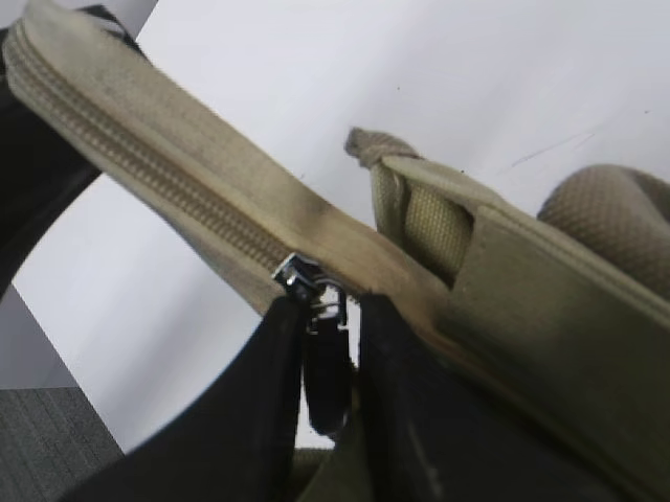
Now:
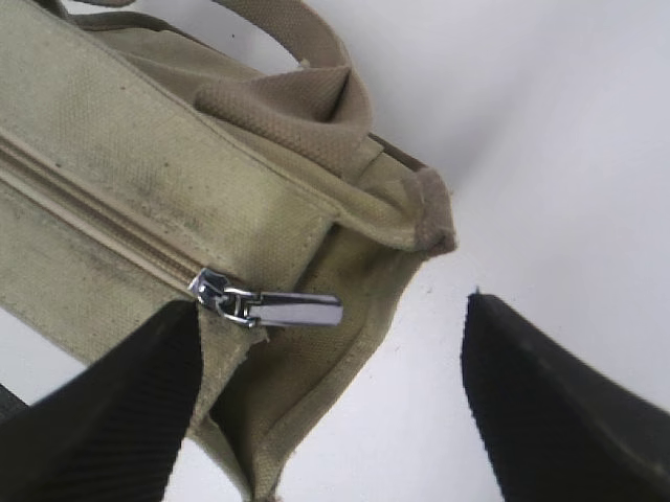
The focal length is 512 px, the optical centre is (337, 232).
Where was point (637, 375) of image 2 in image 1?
out of view
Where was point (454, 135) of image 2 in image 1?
out of view
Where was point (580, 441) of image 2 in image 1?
on the gripper
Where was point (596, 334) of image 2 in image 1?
out of view
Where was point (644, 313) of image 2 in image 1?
out of view
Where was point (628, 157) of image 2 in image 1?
out of view
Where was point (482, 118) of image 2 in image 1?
out of view
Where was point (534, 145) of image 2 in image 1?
out of view
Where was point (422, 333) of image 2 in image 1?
out of view
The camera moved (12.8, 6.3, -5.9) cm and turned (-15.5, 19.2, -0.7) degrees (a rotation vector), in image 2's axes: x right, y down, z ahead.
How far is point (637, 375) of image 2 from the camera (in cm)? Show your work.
In image 1: out of view, so can't triangulate
Depth ≈ 28.3 cm
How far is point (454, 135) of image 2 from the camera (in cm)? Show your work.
In image 1: out of view, so can't triangulate
Depth ≈ 29.6 cm
